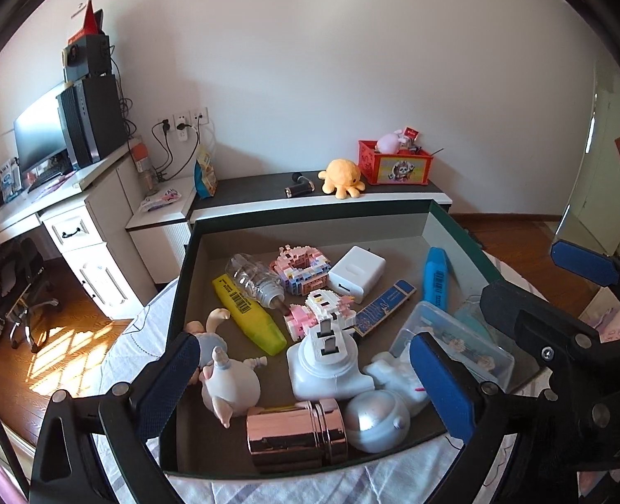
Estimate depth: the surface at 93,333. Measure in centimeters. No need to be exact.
90 cm
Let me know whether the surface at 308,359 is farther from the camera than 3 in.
yep
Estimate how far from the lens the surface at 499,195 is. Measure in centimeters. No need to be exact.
155 cm
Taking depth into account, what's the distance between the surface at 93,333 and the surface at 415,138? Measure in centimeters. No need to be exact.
198 cm
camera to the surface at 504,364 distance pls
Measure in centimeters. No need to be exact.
12 cm
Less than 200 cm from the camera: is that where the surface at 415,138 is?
yep
